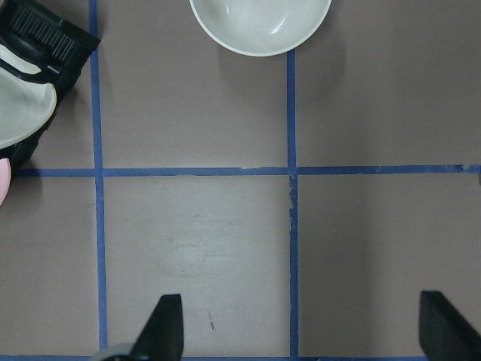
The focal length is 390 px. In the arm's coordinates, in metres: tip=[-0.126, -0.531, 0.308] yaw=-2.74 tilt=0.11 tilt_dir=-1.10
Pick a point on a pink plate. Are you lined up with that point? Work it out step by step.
Pink plate: pixel (3, 162)
Spot straight below the gripper: (282, 208)
Gap right in the picture: about -0.322 m
Gap up in the picture: about 0.064 m
Picture right, in the arm's axes = (cos(yaw), sin(yaw)) = (cos(-2.74), sin(-2.74)) = (-0.920, -0.391)
Picture up, in the arm's axes = (-sin(yaw), cos(yaw)) = (0.391, -0.920)
Move = gap right * picture right + gap up * picture up = -0.322 * (-0.920, -0.391) + 0.064 * (0.391, -0.920) = (0.321, 0.067) m
Target = tip + move = (-0.126, -0.531) + (0.321, 0.067) = (0.195, -0.464) m
Length of the move = sqrt(0.321^2 + 0.067^2) = 0.328 m
Lined up (within 0.02 m)? 0.328 >= 0.02, so no
